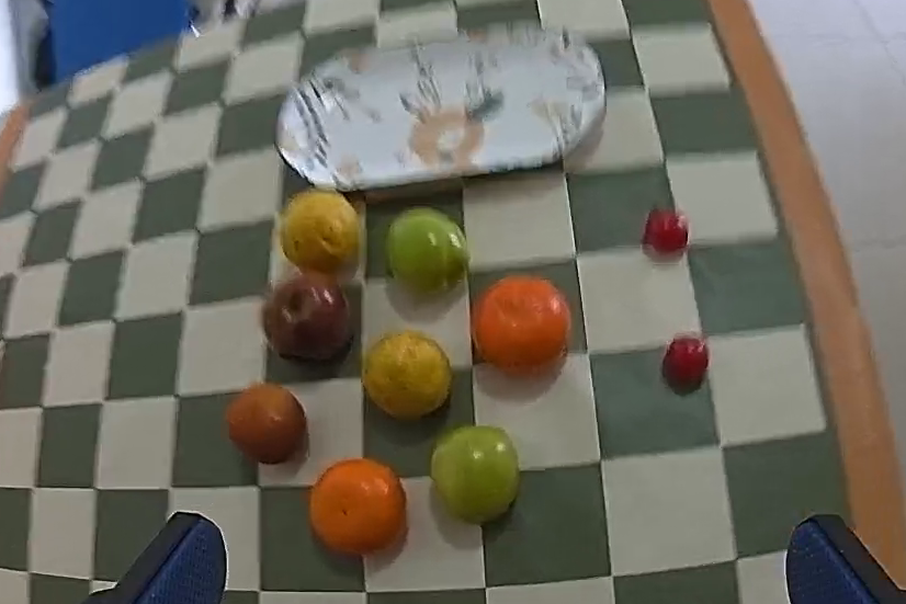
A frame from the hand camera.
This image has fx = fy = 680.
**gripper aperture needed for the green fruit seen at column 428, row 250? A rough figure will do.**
55 mm

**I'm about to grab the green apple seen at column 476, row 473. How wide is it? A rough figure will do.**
52 mm

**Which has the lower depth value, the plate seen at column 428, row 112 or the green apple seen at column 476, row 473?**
the green apple

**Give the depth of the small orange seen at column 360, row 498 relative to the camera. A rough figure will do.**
390 mm

